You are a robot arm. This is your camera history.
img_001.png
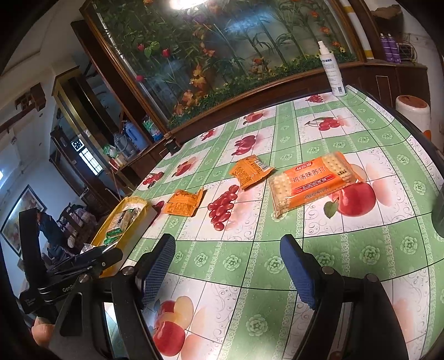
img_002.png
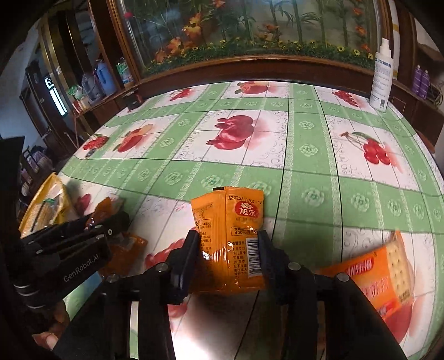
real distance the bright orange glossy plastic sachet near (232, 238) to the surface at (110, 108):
158.1 cm.
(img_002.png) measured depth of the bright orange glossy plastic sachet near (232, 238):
10.9 cm.
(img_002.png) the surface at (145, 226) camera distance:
15.4 cm.
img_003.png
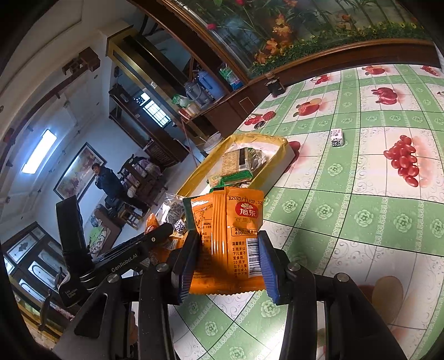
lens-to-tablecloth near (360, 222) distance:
13.6 cm.
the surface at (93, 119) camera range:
354.5 cm.
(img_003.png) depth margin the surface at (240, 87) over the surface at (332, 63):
62.9 cm.
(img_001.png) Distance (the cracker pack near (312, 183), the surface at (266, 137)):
22.4 cm.
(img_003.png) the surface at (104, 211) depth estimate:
369.3 cm.
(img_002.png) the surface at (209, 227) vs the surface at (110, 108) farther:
The surface at (110, 108).
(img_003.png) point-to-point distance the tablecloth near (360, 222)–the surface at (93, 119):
569.5 cm.
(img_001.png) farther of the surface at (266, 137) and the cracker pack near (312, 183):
The surface at (266, 137).
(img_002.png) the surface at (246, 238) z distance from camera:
11.0 cm.
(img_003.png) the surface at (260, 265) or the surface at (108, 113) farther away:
The surface at (108, 113).
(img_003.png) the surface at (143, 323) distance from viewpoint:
3.9 cm.
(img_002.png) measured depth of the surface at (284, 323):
8.5 cm.
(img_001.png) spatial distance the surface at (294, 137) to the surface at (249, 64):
103.9 cm.
